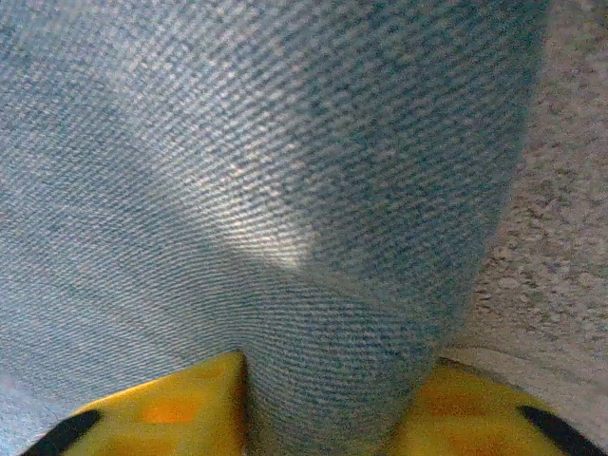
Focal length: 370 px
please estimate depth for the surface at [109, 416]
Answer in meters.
0.063 metres.

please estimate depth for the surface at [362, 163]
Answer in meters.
0.062 metres.

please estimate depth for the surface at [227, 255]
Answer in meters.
0.087 metres.

